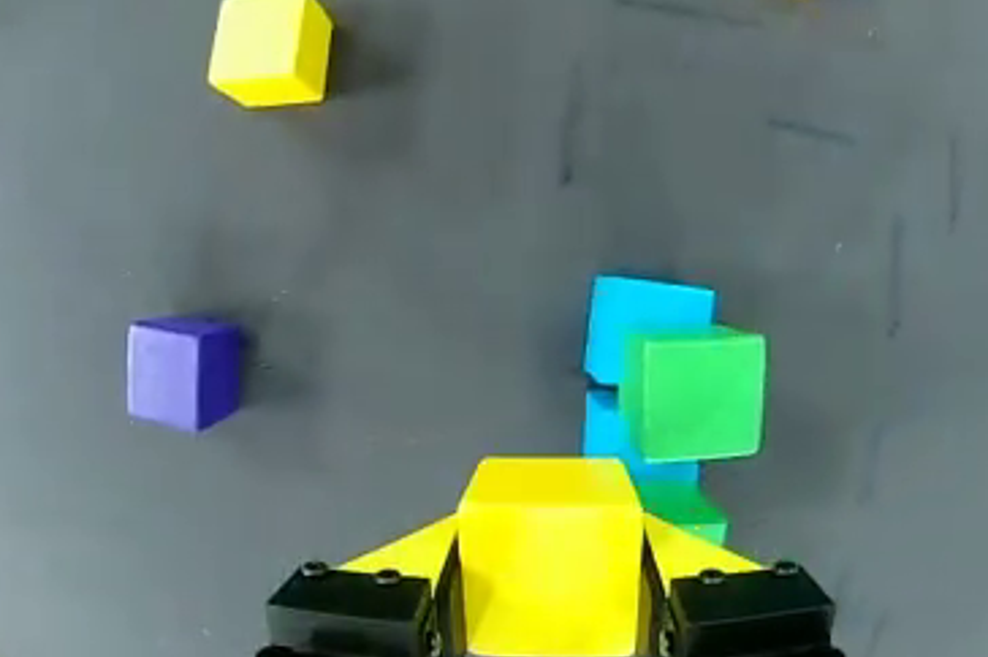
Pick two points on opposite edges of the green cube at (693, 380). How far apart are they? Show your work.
Real size ~ 3.1 cm
Edges: (693, 329), (693, 460)
Size in the image = 460 - 329 = 131 px
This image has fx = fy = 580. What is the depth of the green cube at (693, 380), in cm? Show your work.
Distance from the camera = focal length * real size / size in the image = 580 * 3.1 / 131 = 13.7 cm
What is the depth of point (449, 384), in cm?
18.0
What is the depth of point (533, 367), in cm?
18.2
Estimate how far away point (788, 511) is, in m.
0.195
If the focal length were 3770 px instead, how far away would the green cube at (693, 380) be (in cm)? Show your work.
Distance from the camera = focal length * real size / size in the image = 3770 * 3.1 / 131 = 89.2 cm
